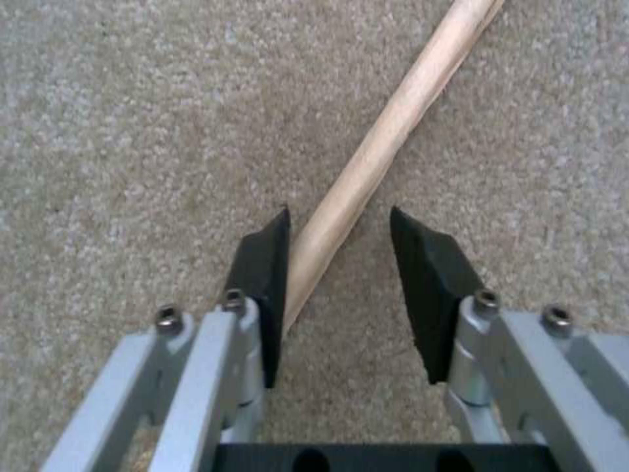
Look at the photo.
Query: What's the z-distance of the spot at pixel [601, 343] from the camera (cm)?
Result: 6.7
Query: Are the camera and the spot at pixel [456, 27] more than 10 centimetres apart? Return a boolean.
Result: True
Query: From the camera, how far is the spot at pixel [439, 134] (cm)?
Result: 13.2
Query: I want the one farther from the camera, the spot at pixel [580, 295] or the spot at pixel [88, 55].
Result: spot at pixel [88, 55]
